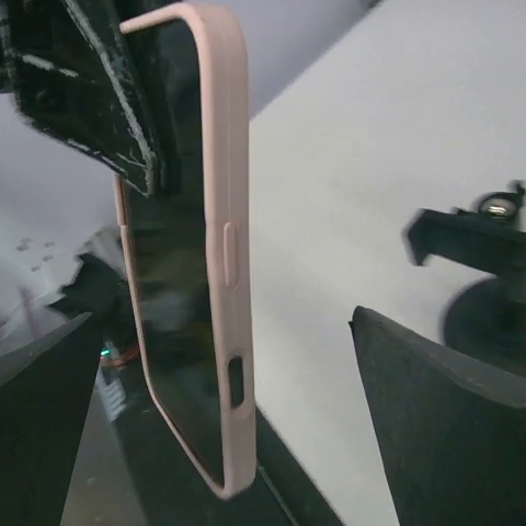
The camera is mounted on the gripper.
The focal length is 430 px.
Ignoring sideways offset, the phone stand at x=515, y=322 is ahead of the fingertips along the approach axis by 11 cm.
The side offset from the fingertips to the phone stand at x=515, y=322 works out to 24 cm to the right.
